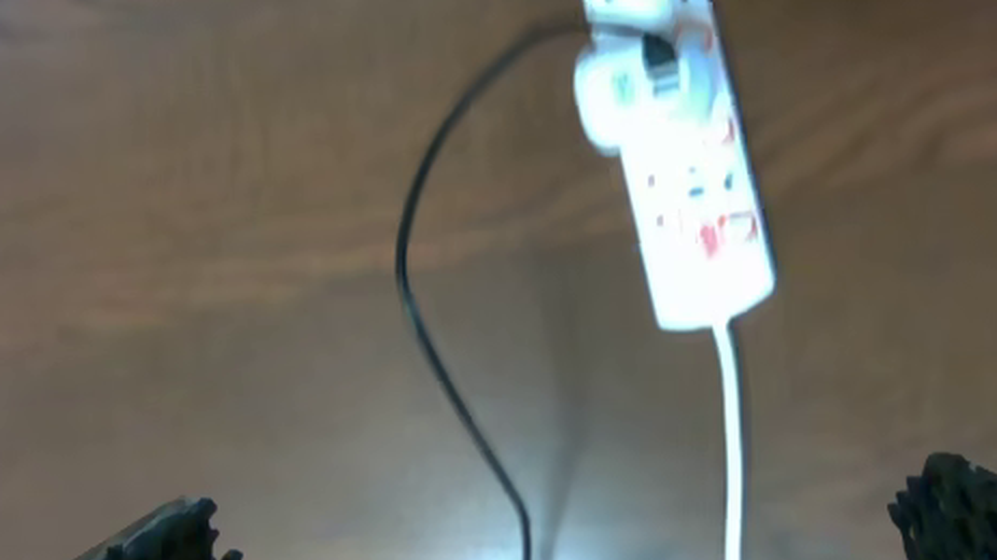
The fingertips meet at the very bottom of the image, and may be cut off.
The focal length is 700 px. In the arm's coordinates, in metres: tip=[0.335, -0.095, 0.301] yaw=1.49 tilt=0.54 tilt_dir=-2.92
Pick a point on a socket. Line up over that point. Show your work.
Socket: at (687, 190)
Spot straight below the gripper: (635, 391)
Gap right in the picture: about 0.030 m
Gap up in the picture: about 0.110 m
Picture right, in the arm's axes = (cos(yaw), sin(yaw)) = (cos(1.49), sin(1.49)) = (0.081, 0.997)
Picture up, in the arm's axes = (-sin(yaw), cos(yaw)) = (-0.997, 0.081)
Move = gap right * picture right + gap up * picture up = 0.030 * (0.081, 0.997) + 0.110 * (-0.997, 0.081) = (-0.107, 0.039) m
Target = tip + move = (0.335, -0.095) + (-0.107, 0.039) = (0.228, -0.056) m
Distance to move = sqrt((-0.107)^2 + 0.039^2) = 0.114 m
Lined up to begin with (within 0.02 m)? 0.114 >= 0.02, so no
